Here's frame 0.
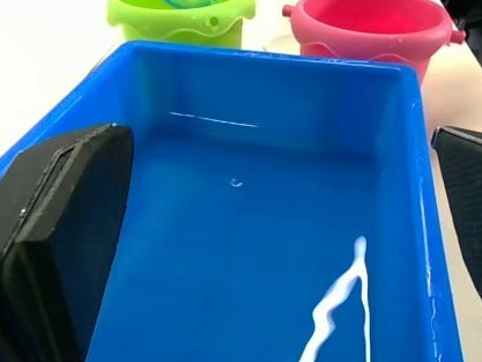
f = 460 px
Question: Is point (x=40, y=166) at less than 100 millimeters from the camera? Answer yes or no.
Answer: Yes.

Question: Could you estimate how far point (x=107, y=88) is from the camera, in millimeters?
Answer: Roughly 271 millimeters.

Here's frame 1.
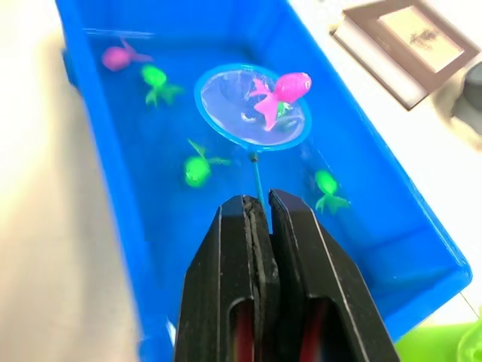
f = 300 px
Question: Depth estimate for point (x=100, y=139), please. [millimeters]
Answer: Roughly 151 millimeters.

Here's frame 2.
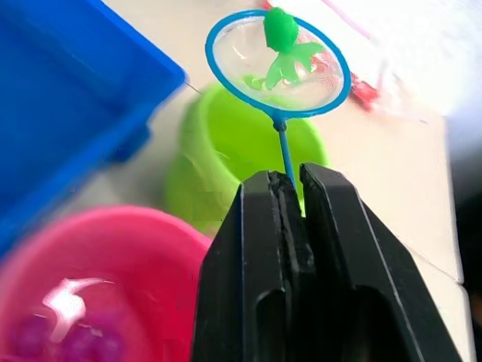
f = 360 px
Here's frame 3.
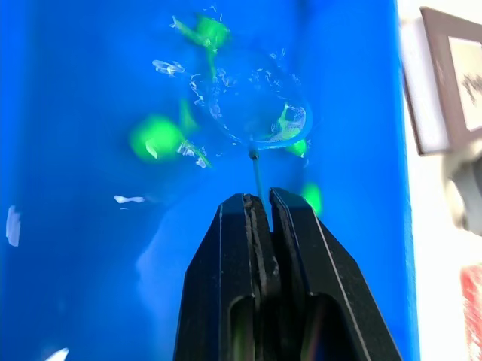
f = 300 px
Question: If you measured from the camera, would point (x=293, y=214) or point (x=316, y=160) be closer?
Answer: Point (x=293, y=214).

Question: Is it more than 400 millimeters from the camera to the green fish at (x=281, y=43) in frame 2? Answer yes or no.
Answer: No.

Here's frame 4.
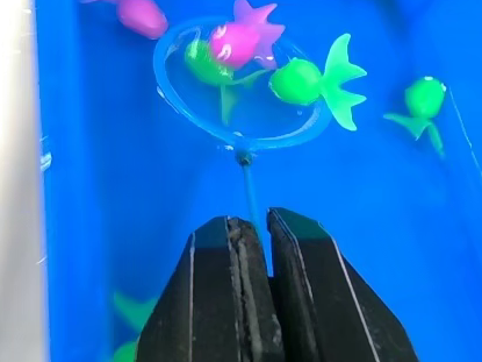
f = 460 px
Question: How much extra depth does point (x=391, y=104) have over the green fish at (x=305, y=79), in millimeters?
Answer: Roughly 39 millimeters.

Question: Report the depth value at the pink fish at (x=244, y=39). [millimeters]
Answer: Roughly 186 millimeters.

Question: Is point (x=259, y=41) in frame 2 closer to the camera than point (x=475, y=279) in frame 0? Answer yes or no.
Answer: No.

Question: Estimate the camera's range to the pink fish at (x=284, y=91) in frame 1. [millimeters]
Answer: Roughly 190 millimeters.

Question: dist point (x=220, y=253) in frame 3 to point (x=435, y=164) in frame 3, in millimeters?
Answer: Roughly 304 millimeters.

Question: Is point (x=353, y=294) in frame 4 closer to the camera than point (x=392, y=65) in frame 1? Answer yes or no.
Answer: Yes.

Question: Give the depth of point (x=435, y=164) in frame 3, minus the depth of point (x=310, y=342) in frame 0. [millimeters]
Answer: 93 millimeters.

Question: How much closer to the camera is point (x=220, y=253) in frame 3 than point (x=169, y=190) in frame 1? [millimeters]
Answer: 144 millimeters.

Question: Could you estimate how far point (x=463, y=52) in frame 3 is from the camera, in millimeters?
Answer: Roughly 324 millimeters.

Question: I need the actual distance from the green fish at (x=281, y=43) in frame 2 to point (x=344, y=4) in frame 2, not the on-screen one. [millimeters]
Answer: Roughly 506 millimeters.

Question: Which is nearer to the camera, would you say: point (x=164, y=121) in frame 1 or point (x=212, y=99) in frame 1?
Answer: Point (x=212, y=99) in frame 1.

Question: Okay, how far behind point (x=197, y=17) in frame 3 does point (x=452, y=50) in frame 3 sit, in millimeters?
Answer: Roughly 136 millimeters.

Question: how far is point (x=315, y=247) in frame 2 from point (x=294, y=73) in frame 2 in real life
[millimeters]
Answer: Roughly 137 millimeters.

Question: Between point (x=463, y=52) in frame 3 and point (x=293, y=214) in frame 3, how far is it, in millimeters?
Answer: Roughly 375 millimeters.

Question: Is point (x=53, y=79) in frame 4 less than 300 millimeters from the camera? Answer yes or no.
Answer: Yes.

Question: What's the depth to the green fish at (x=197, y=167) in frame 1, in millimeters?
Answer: Roughly 210 millimeters.

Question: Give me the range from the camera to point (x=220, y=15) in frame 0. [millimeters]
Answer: Roughly 312 millimeters.

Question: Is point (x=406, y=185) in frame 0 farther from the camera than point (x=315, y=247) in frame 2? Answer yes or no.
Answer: Yes.

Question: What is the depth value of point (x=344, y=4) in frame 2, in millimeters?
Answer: Roughly 606 millimeters.

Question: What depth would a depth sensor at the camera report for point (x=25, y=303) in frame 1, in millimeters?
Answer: Roughly 156 millimeters.

